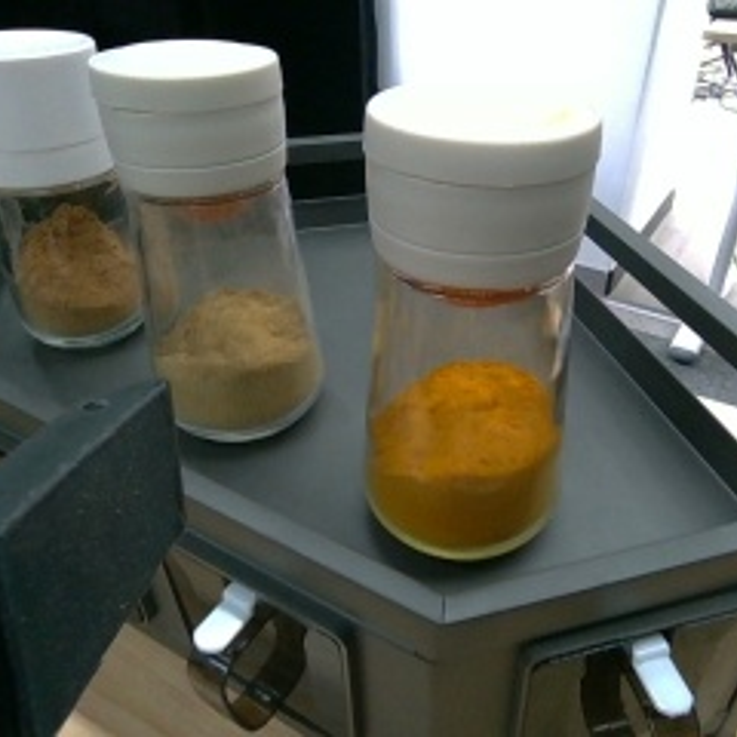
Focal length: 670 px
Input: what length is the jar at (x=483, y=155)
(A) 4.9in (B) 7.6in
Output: A
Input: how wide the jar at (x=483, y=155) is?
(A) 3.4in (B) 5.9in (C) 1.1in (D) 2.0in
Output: D
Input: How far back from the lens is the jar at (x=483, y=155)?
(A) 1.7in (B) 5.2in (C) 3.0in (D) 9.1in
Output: B
